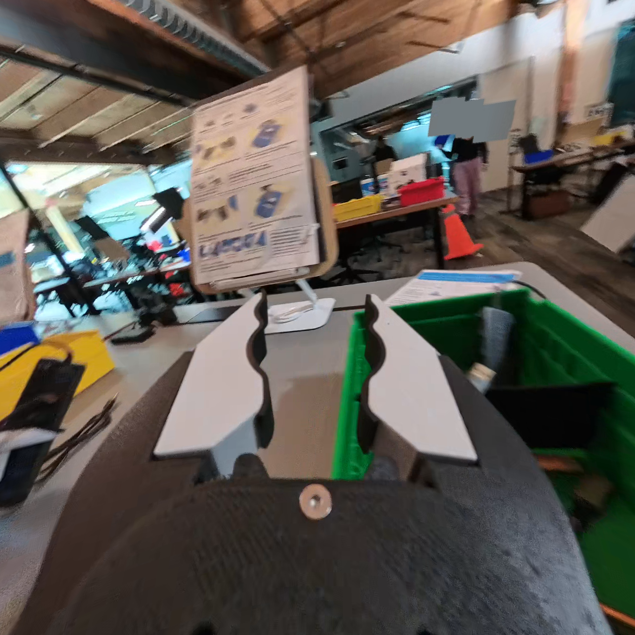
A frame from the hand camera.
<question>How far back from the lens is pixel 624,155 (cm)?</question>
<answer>322.6 cm</answer>
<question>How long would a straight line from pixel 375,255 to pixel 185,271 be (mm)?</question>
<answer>2491 mm</answer>
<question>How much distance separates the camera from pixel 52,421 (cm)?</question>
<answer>33.4 cm</answer>
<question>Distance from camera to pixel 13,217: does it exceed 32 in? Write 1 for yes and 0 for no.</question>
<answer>1</answer>
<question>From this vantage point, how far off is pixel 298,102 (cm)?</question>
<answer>54.5 cm</answer>
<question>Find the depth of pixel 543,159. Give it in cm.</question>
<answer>336.3 cm</answer>
